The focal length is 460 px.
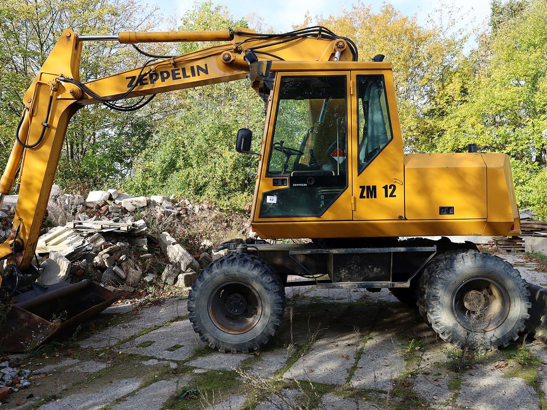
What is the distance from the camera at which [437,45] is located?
867 inches

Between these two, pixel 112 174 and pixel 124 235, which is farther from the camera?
pixel 112 174

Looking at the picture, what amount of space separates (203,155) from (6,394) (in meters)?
10.6

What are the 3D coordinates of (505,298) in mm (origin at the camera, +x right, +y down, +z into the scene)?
(2299, 924, 4653)

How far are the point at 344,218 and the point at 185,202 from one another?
778 centimetres

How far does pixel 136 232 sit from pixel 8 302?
3.20 meters

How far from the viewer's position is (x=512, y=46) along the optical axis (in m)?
18.5

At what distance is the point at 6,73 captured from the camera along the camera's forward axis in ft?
42.8

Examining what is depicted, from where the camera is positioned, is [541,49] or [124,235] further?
[541,49]

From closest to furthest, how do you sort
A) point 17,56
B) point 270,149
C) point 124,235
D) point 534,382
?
point 534,382 → point 270,149 → point 124,235 → point 17,56

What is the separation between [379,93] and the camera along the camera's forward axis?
15.2ft

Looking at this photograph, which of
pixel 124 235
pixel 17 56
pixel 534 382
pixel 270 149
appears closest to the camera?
pixel 534 382

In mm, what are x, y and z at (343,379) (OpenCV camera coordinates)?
(596, 1487, 3970)

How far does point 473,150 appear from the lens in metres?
5.15

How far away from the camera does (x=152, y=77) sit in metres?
5.15

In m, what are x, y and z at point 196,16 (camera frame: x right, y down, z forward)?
(-4.34, -10.70, 25.69)

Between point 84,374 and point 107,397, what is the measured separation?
0.65 m

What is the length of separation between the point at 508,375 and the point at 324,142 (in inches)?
104

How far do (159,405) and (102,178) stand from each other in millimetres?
13455

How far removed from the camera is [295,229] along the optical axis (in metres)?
4.66

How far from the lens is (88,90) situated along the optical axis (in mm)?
5037

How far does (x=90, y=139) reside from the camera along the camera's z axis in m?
16.3

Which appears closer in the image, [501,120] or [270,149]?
[270,149]
